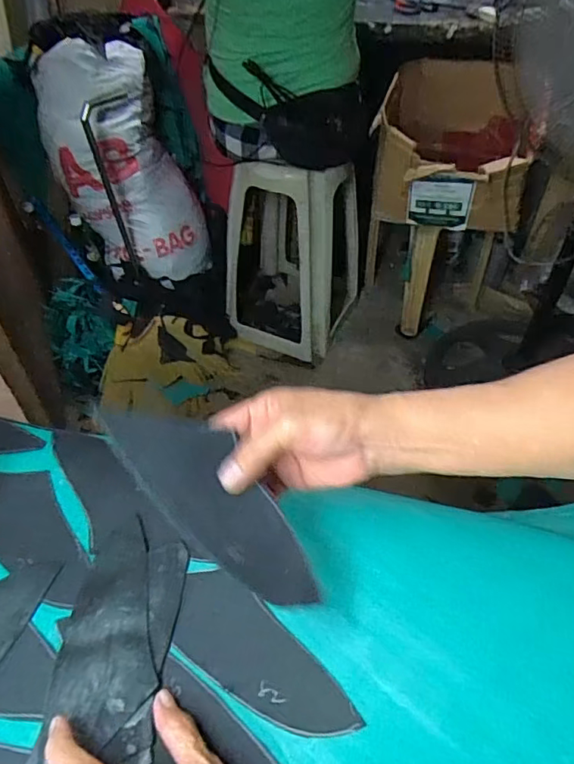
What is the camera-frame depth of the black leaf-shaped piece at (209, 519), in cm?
35.2
